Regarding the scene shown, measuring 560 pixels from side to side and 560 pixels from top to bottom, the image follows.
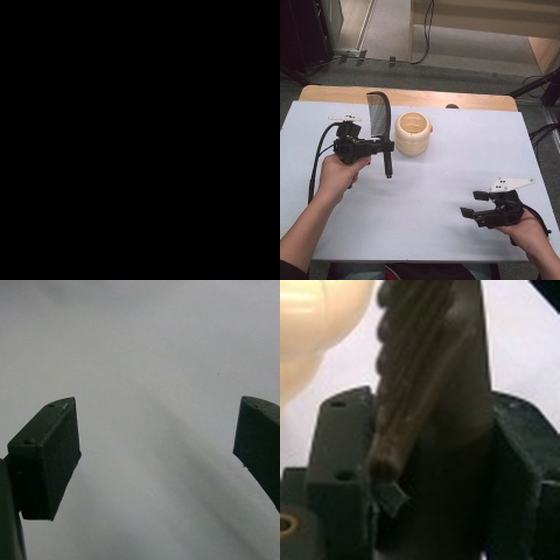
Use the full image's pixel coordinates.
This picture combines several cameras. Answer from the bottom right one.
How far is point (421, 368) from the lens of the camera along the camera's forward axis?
83 millimetres

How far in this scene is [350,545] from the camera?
0.260ft

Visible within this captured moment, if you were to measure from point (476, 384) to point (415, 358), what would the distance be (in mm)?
11

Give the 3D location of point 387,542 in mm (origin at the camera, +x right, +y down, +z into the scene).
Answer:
(-6, 20, 94)

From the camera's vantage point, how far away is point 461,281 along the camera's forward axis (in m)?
0.083

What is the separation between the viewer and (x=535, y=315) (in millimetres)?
503

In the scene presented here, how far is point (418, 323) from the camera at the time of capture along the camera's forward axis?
0.082m

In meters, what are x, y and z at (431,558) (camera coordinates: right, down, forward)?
(0.002, 0.022, 0.093)

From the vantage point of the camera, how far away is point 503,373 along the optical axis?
413 mm

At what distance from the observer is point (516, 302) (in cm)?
49.8

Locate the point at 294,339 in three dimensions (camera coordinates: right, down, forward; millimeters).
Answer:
(-37, -24, 166)

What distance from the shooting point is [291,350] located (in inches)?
6.64

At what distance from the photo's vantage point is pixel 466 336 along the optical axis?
8.5cm
